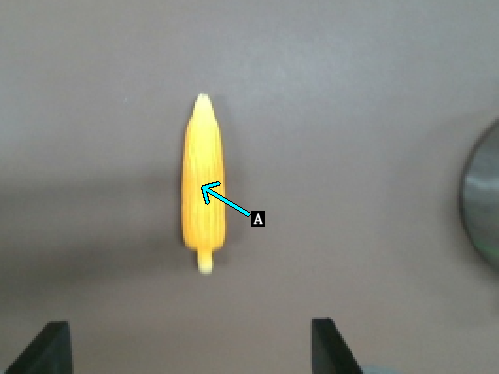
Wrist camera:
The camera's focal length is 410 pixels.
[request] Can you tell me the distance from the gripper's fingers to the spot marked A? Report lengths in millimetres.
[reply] Close to 303 millimetres.
